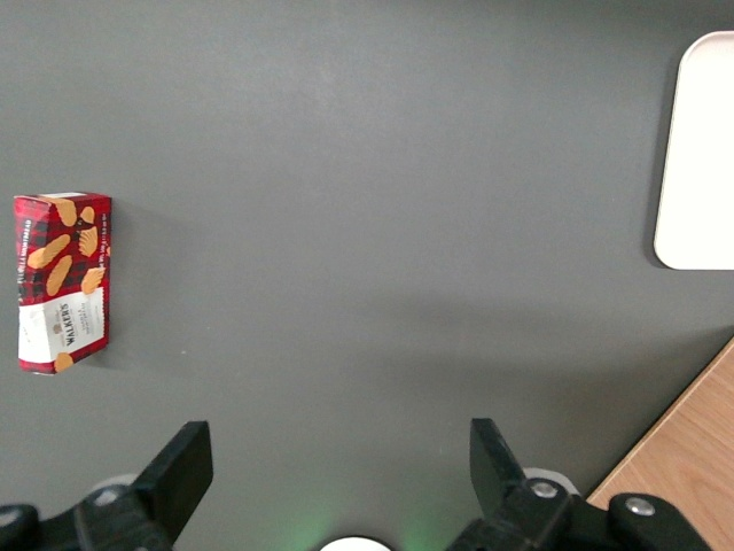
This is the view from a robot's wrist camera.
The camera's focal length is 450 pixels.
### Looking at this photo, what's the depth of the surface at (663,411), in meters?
approximately 0.600 meters

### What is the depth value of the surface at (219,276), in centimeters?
approximately 59.4 centimeters

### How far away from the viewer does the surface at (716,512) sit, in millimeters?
approximately 466 millimeters

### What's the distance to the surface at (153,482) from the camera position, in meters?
approximately 0.113 meters

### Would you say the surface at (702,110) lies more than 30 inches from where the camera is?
no

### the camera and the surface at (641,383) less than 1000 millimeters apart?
yes

